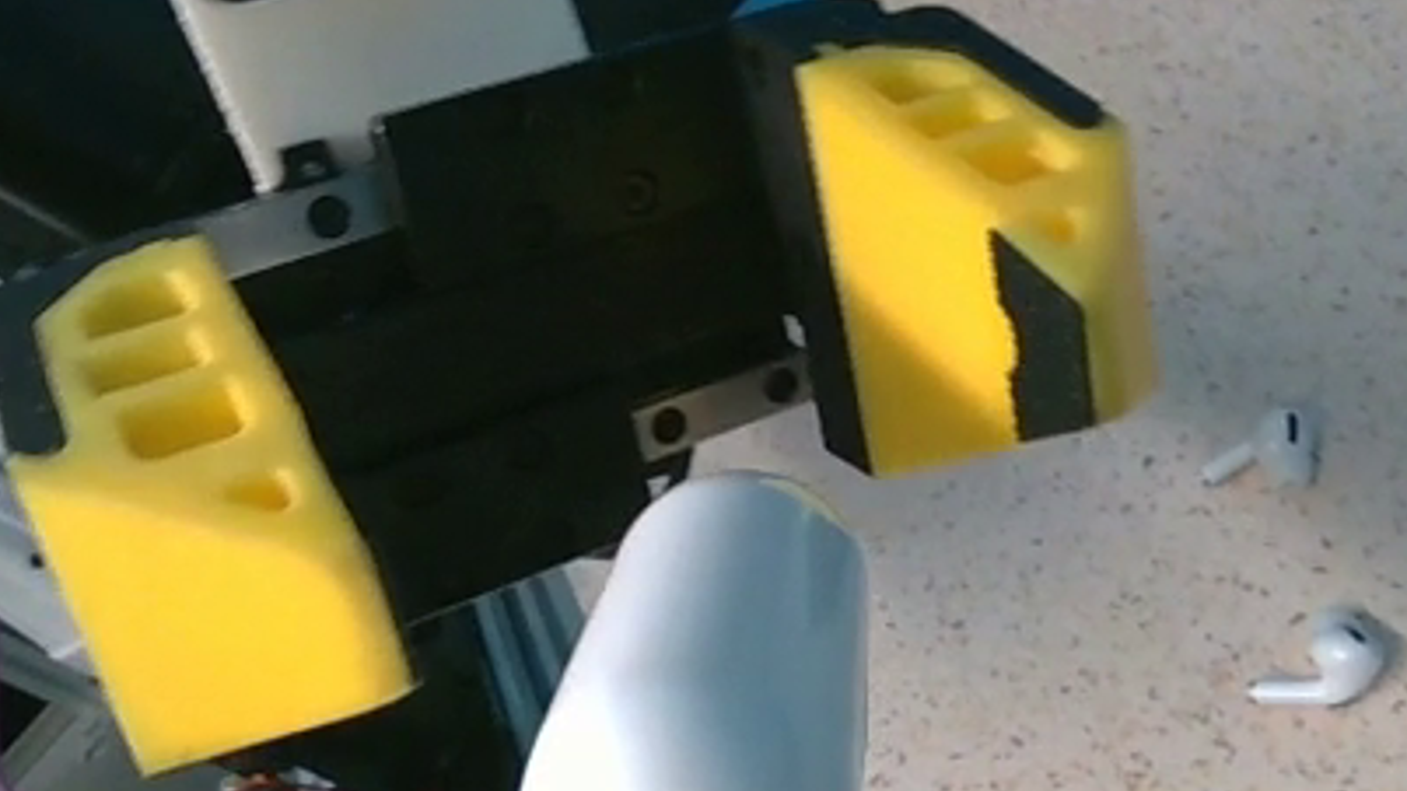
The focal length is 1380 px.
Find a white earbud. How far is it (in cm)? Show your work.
Pixel: (1349, 645)
Edges: (1293, 706), (1375, 619)
Size in the image = √((1375 - 1293)² + (706 - 619)²) = 120 px
Actual size ≈ 2.8 cm
Depth = focal length × actual size / size in the image = 1380 × 2.8 / 120 = 32.2 cm
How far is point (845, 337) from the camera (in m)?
0.183
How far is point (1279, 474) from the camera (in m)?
0.367
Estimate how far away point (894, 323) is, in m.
0.170
